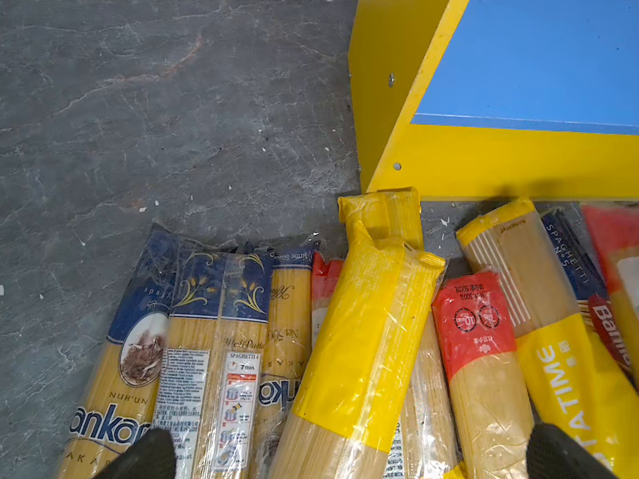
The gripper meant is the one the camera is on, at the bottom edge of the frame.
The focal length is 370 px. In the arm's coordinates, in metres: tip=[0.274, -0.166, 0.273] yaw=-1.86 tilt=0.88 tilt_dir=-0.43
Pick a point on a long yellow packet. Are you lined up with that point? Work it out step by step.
Long yellow packet: pixel (580, 389)
Where the gripper would land if lowered vertically: (304, 425)
Error right in the picture ≈ 0.243 m
Error up in the picture ≈ 0.024 m
Picture right, in the arm's axes = (cos(yaw), sin(yaw)) = (cos(-1.86), sin(-1.86)) = (-0.285, -0.958)
Picture up, in the arm's axes = (-sin(yaw), cos(yaw)) = (0.958, -0.285)
Move = error right · picture right + error up · picture up = 0.243 · (-0.285, -0.958) + 0.024 · (0.958, -0.285) = (-0.046, -0.240) m
Target = tip + move = (0.274, -0.166) + (-0.046, -0.240) = (0.228, -0.406) m
Length of the move = √((-0.046)² + (-0.240)²) = 0.244 m
Lined up (within 0.02 m)? 0.244 ≥ 0.02, so no
